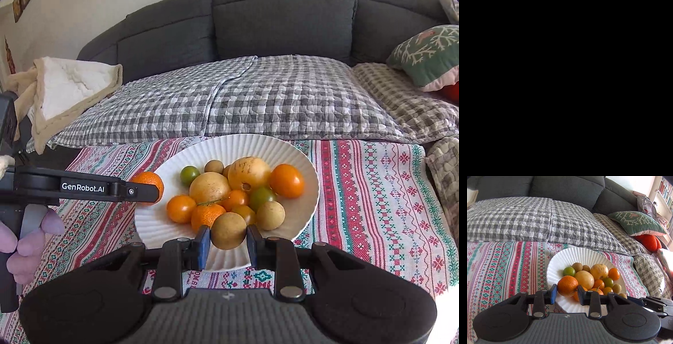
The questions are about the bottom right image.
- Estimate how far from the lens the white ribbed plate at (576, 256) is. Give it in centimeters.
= 26.6
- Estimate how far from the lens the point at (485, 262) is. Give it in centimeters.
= 19.2
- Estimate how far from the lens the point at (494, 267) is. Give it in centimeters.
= 19.3
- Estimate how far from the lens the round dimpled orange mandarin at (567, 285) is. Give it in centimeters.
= 14.3
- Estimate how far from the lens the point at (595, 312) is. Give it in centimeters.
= 6.4
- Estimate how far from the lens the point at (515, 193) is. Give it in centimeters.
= 51.2
